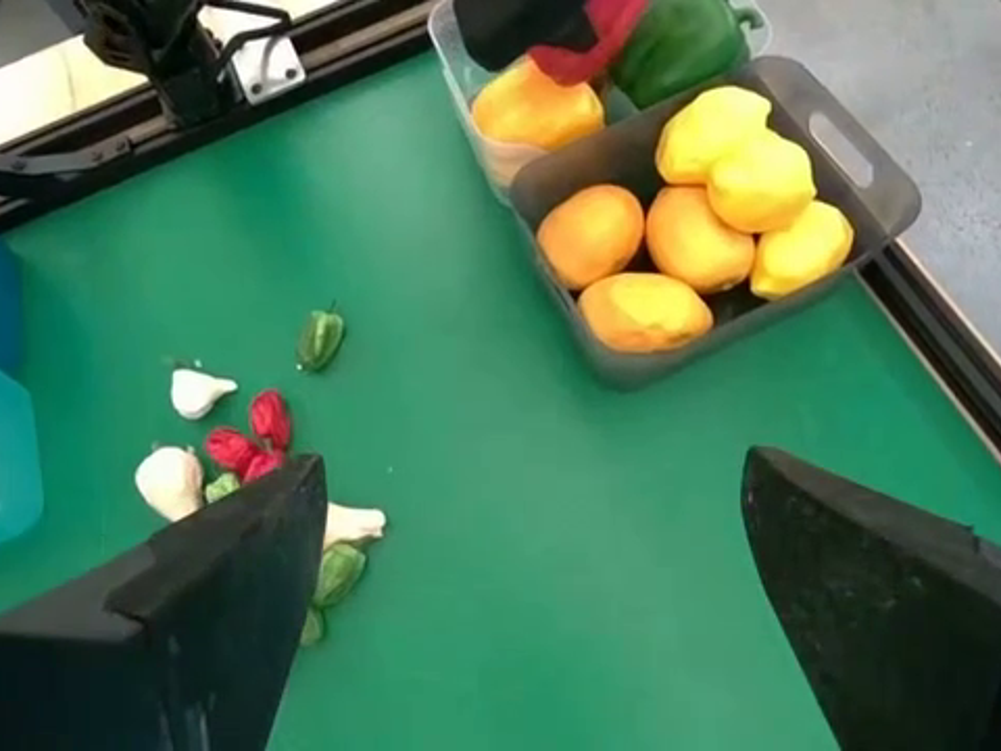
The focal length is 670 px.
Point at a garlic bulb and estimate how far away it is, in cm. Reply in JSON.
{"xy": [167, 478], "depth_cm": 42.0}
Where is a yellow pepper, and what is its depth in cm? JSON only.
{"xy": [528, 111], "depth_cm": 43.8}
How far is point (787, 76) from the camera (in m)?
0.409
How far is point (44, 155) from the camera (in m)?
0.554
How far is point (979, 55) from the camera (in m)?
1.420
